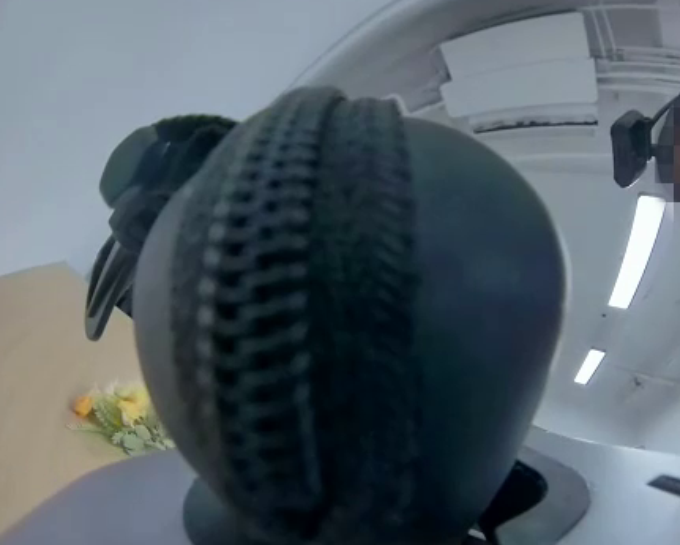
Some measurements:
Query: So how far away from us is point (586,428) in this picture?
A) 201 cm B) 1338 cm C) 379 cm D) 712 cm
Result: A)
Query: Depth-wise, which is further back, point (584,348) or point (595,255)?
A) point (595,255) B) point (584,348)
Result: B)
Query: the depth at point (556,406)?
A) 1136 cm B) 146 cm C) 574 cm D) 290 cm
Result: D)
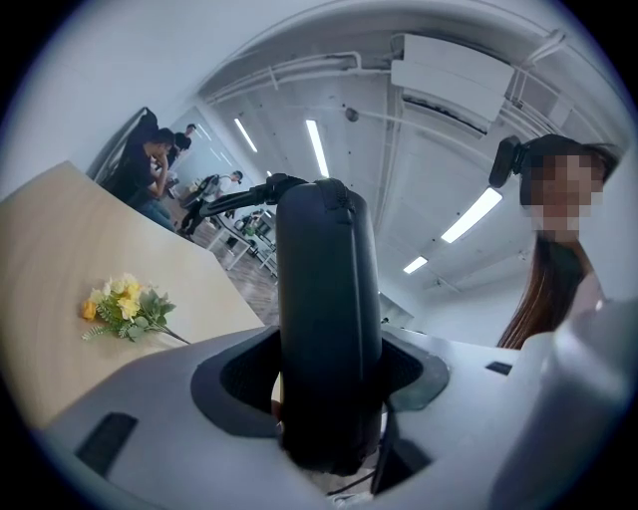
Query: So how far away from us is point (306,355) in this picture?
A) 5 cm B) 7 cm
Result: B)
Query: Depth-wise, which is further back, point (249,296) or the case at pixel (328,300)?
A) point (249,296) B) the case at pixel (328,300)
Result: A)
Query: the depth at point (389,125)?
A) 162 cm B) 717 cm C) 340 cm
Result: A)
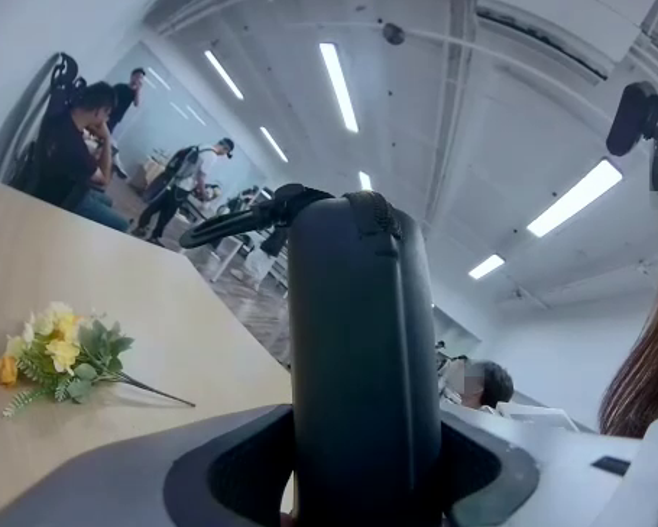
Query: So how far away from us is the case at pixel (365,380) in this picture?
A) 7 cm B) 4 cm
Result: A)
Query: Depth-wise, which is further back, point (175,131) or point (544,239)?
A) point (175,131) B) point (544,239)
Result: A)
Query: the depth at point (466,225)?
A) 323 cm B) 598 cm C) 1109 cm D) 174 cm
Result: A)
